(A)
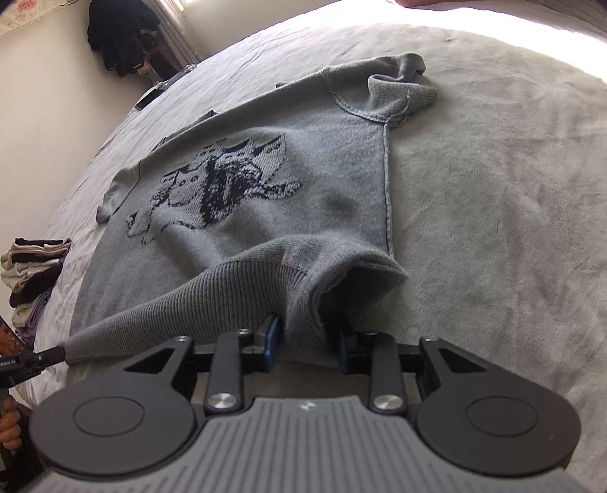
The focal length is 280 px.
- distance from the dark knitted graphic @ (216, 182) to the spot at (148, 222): 11.3 cm
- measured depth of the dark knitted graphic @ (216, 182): 30.9 cm
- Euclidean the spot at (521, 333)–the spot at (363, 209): 13.4 cm
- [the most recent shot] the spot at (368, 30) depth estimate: 47.0 cm
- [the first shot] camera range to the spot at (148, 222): 32.8 cm
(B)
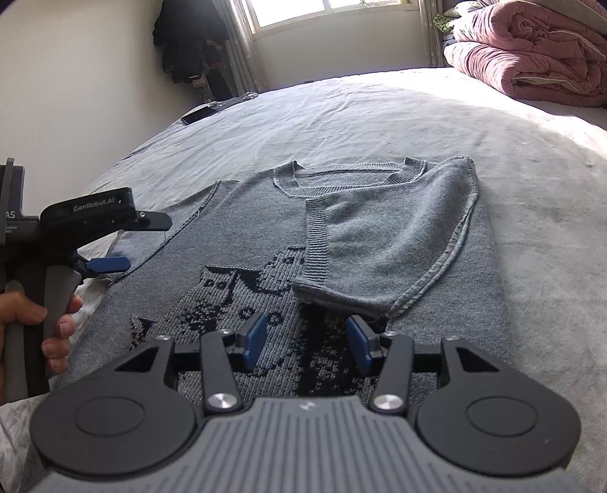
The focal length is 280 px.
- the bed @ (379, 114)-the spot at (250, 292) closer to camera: the spot at (250, 292)
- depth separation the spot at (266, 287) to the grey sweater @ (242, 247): 5.3 cm
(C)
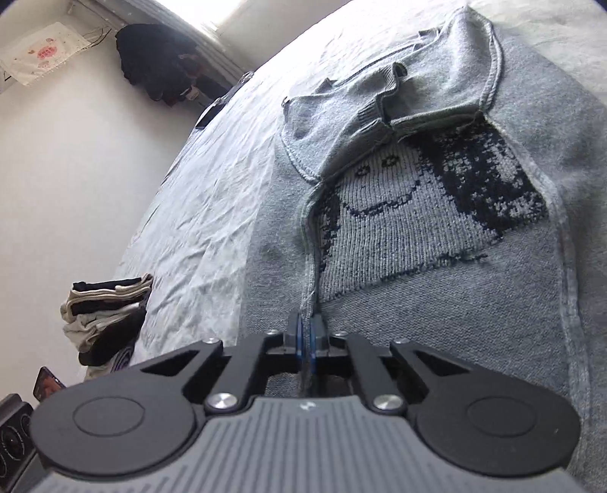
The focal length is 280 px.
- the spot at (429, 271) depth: 12.8 cm
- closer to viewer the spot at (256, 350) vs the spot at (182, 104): the spot at (256, 350)
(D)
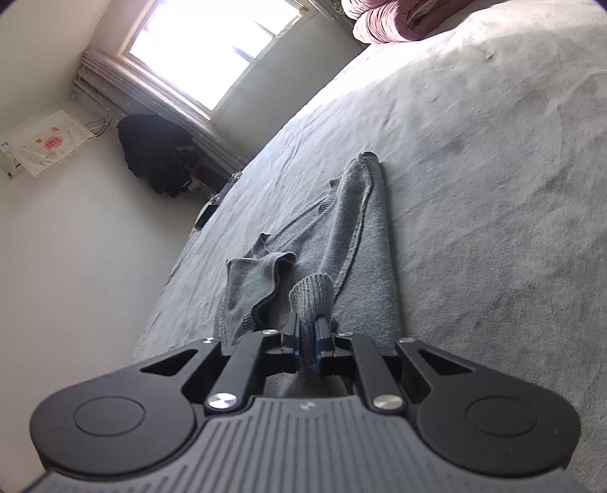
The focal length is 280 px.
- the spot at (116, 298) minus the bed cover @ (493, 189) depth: 145.3 cm
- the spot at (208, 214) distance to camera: 155.1 cm
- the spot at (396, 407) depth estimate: 5.3 cm
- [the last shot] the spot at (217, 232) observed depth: 95.3 cm
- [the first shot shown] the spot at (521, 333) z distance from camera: 11.2 cm
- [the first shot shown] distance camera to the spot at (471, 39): 29.9 cm
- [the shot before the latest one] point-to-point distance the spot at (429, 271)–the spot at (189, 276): 29.3 cm
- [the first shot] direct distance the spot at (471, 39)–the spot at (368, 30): 25.9 cm
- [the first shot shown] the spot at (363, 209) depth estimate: 19.8 cm
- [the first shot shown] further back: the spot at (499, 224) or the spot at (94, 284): the spot at (94, 284)
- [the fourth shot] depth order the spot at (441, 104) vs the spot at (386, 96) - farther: the spot at (386, 96)
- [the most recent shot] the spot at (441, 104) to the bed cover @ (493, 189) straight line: 18.4 cm
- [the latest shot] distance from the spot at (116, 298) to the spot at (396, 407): 207.1 cm
